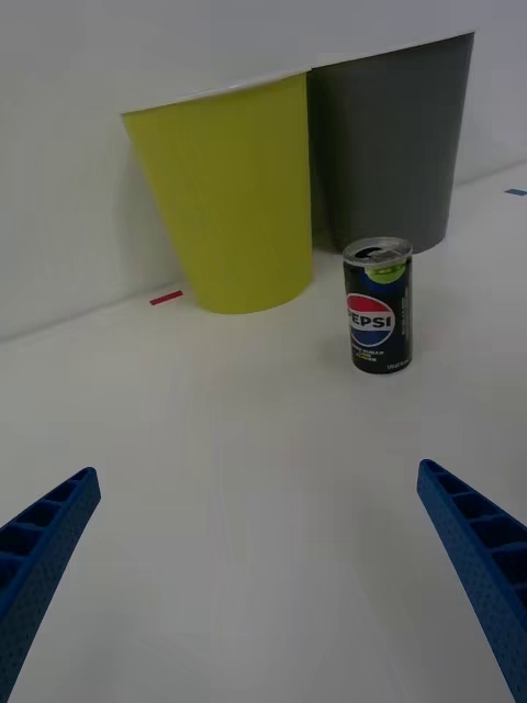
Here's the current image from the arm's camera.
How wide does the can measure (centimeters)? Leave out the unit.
4.9
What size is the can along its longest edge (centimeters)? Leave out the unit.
11.2
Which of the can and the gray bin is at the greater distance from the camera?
gray bin
